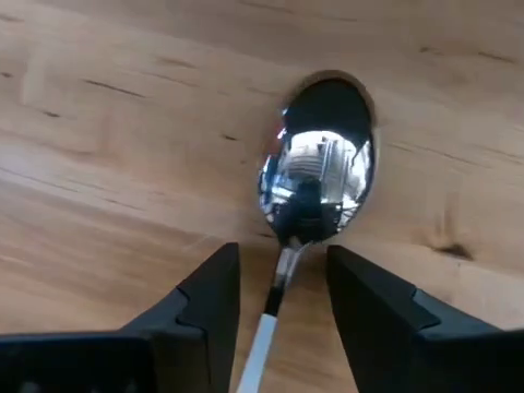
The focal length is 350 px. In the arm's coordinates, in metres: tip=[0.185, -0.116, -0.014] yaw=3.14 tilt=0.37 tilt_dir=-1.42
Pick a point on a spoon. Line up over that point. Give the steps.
Spoon: pixel (319, 169)
Spot straight below the gripper: (293, 255)
Offset right in the picture ≈ 0.006 m
Offset up in the picture ≈ 0.026 m
Picture right, in the arm's axes = (cos(yaw), sin(yaw)) = (cos(3.14), sin(3.14)) = (-1.000, 0.002)
Picture up, in the arm's axes = (-sin(yaw), cos(yaw)) = (-0.002, -1.000)
Move = offset right × picture right + offset up × picture up = 0.006 × (-1.000, 0.002) + 0.026 × (-0.002, -1.000) = (-0.006, -0.026) m
Goal = tip + move = (0.185, -0.116) + (-0.006, -0.026) = (0.179, -0.142) m
Length of the move = √((-0.006)² + (-0.026)²) = 0.027 m
Lined up already (within 0.02 m)? 0.027 ≥ 0.02, so no
